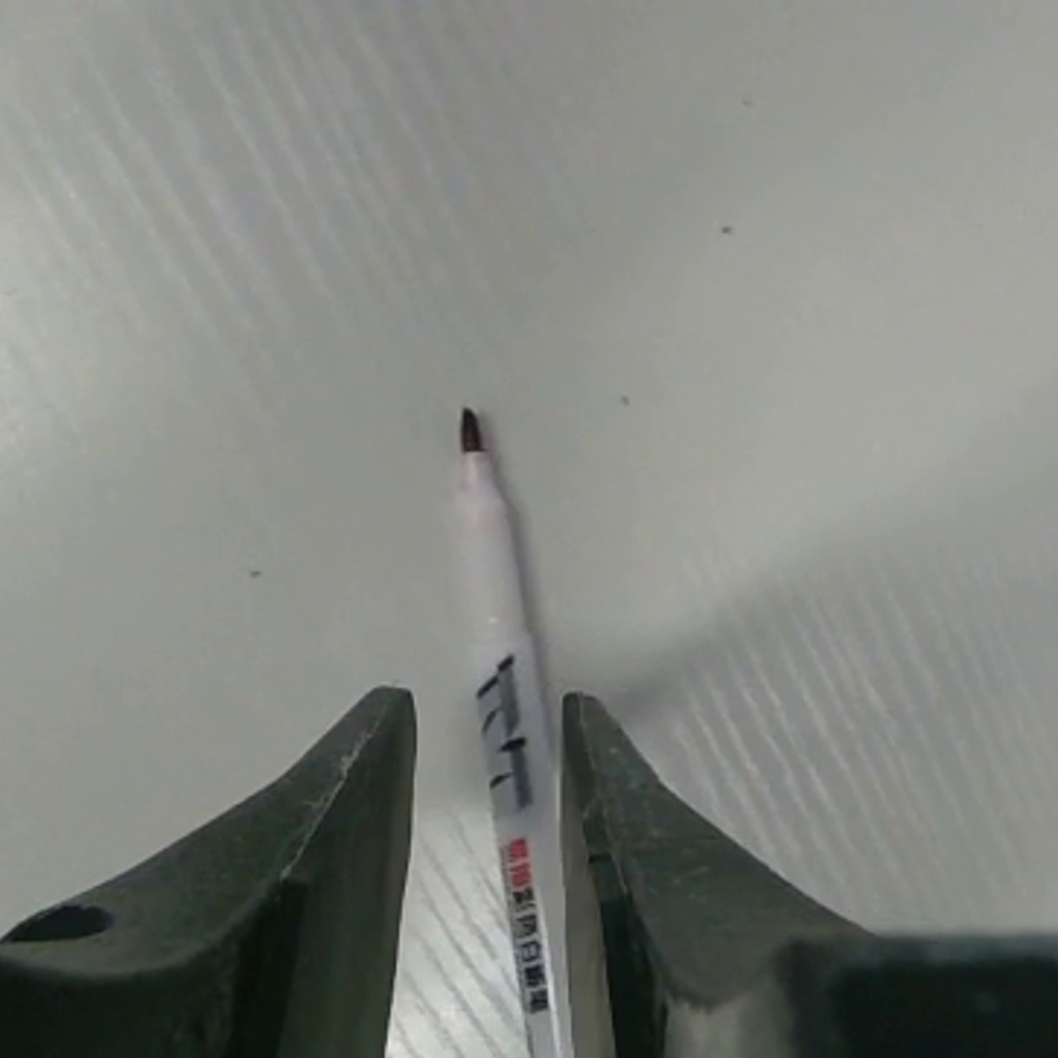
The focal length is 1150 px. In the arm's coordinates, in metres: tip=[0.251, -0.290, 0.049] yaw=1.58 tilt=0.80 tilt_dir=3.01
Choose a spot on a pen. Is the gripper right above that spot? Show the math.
Pen: pixel (514, 709)
Going straight down, the gripper lands at: (512, 678)
Offset right in the picture: about 0.000 m
Offset up in the picture: about -0.005 m
Picture right, in the arm's axes = (cos(yaw), sin(yaw)) = (cos(1.58), sin(1.58)) = (-0.009, 1.000)
Picture up, in the arm's axes = (-sin(yaw), cos(yaw)) = (-1.000, -0.009)
Move = offset right * picture right + offset up * picture up = 0.000 * (-0.009, 1.000) + (-0.005) * (-1.000, -0.009) = (0.005, 0.000) m
Goal = tip + move = (0.251, -0.290) + (0.005, 0.000) = (0.256, -0.290) m
Distance to move = sqrt(0.005^2 + 0.000^2) = 0.005 m
Lined up (within 0.02 m)? 0.005 < 0.02, so yes
